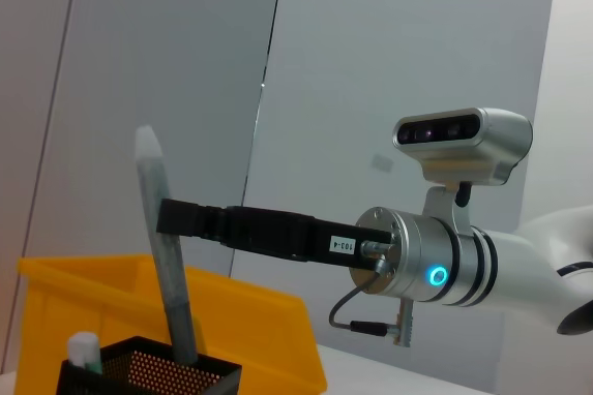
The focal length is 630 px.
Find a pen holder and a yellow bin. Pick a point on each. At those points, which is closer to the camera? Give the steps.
Pen holder: pixel (139, 364), depth ≈ 38.0 cm
Yellow bin: pixel (251, 327), depth ≈ 53.4 cm
Comparison: 38.0 < 53.4
Closer to the camera: pen holder
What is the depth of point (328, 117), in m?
0.95
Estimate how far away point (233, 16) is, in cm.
85.9
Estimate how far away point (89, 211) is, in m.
0.65
